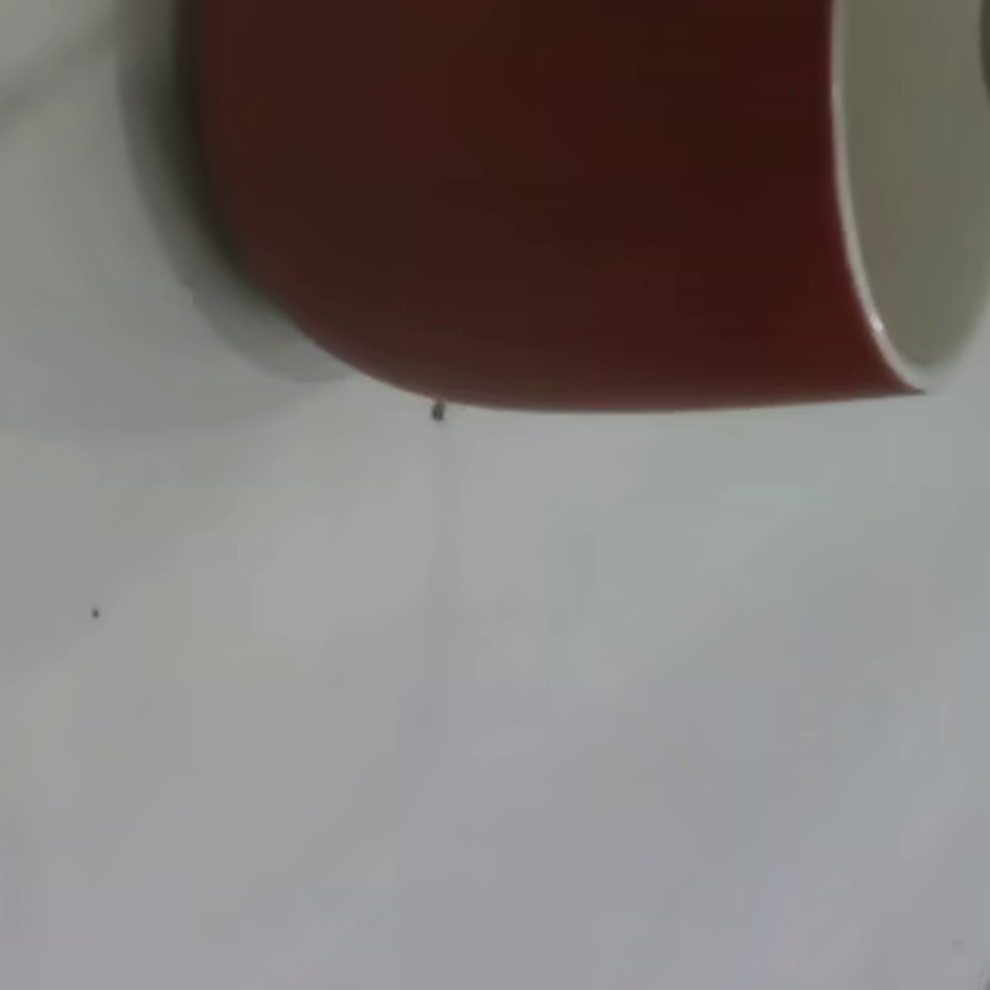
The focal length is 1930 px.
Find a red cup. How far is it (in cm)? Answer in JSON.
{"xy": [593, 112], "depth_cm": 20.7}
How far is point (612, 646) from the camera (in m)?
0.361
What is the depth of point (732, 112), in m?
0.201
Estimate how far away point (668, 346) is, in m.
0.220
